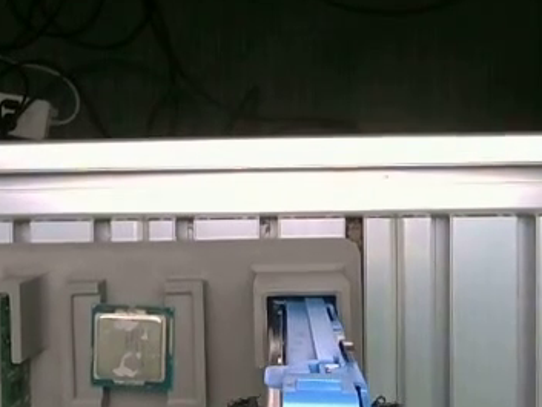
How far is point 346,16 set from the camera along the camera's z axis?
1.087 m

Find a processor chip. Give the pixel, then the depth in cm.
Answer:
(131, 349), 26.8 cm

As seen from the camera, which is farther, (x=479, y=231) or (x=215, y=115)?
(x=215, y=115)

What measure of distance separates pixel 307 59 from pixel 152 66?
28.3 centimetres

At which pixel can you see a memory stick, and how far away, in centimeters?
(13, 403), 26.5 centimeters

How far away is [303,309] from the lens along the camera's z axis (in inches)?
9.08

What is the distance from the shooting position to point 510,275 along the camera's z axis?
0.929 feet

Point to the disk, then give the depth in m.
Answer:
(310,332), 0.198 m

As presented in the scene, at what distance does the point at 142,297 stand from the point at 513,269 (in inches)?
6.76

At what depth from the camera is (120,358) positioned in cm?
26.8

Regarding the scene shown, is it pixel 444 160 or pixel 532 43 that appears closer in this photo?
pixel 444 160

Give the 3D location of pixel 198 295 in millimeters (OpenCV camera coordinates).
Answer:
(-32, 41, 270)

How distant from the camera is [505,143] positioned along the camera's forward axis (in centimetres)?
28.0

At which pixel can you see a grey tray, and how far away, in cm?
(137, 266), 27.9 cm

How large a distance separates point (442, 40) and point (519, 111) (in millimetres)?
187

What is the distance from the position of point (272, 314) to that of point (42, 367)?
4.53 inches

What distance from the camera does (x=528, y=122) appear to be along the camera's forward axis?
1091mm

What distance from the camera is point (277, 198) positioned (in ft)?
0.933

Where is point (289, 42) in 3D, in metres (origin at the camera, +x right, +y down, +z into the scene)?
(0.033, -0.291, 1.092)

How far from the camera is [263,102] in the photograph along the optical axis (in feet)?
3.603
